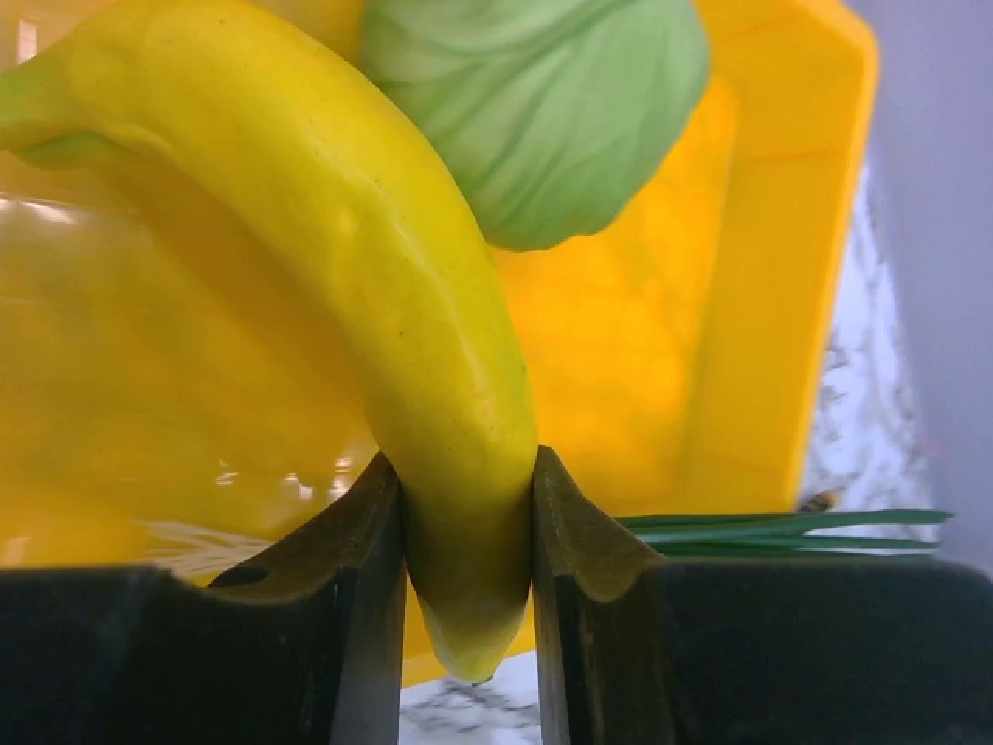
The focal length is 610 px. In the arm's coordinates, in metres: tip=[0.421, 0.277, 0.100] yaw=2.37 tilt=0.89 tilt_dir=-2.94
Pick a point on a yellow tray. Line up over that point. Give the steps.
Yellow tray: at (674, 326)
Spot straight below the gripper: (354, 401)
Error right in the image ≈ 0.169 m
Error up in the image ≈ 0.017 m
Image right, in the arm's axes = (cos(yaw), sin(yaw)) = (cos(2.37), sin(2.37)) = (-0.717, 0.697)
Image up, in the arm's axes = (-sin(yaw), cos(yaw)) = (-0.697, -0.717)
Move = error right × image right + error up × image up = 0.169 × (-0.717, 0.697) + 0.017 × (-0.697, -0.717) = (-0.133, 0.106) m
Goal = tip + move = (0.421, 0.277) + (-0.133, 0.106) = (0.288, 0.383) m
Distance to move = √((-0.133)² + 0.106²) = 0.170 m
Lined up before the move (within 0.02 m)? 0.170 ≥ 0.02, so no
